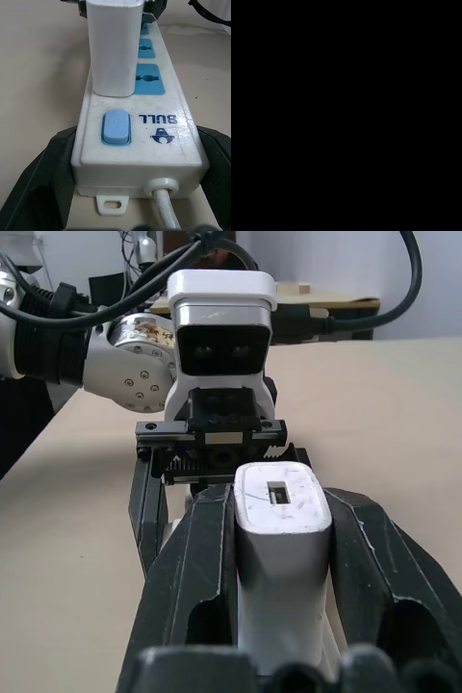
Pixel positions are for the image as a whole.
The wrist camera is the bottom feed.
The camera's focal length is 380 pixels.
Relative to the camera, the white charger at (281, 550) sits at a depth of eight centimetres.
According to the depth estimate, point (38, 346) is twenty-four centimetres from the camera.
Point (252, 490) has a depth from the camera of nine centimetres.
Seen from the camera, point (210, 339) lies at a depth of seventeen centimetres.
